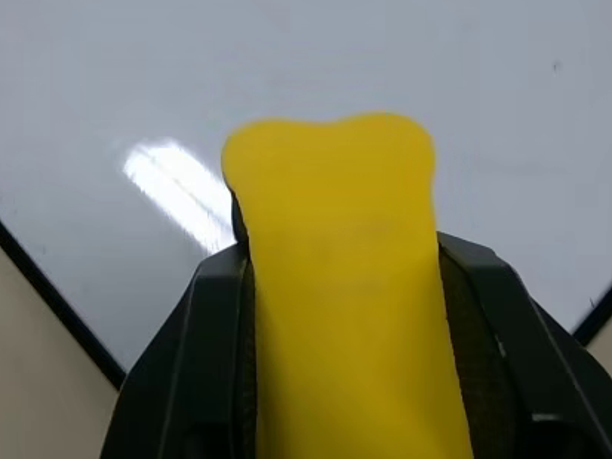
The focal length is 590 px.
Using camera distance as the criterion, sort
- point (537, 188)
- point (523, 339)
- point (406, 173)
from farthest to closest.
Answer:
point (537, 188)
point (406, 173)
point (523, 339)

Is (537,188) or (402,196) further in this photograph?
(537,188)

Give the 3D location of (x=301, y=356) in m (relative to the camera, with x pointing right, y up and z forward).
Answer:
(-0.001, -0.018, 0.082)

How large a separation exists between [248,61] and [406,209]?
0.09 metres

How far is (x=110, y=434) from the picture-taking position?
62mm

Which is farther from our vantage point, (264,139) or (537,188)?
(537,188)

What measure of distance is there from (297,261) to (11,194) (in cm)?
9.6

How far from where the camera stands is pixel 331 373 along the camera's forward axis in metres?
0.08

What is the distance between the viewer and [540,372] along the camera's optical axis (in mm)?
67

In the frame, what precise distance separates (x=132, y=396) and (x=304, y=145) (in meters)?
0.05

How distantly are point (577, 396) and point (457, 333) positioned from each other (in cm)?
2.0

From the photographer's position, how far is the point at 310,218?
0.304ft

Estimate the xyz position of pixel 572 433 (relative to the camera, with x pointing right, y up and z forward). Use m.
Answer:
(0.028, -0.021, 0.063)

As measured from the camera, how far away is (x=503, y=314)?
74 mm

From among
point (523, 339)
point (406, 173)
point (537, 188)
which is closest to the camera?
point (523, 339)

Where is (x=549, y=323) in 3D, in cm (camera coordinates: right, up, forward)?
(3.0, -1.2, 7.4)

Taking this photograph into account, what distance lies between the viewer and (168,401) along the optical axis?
6.3cm

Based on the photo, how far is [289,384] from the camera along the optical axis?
8.1cm

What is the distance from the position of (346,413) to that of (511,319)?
0.03 m

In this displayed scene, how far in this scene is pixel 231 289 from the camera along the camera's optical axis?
7.9 centimetres

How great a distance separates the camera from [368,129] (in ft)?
0.34

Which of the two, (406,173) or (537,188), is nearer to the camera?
(406,173)

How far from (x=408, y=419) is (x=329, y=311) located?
0.02 meters
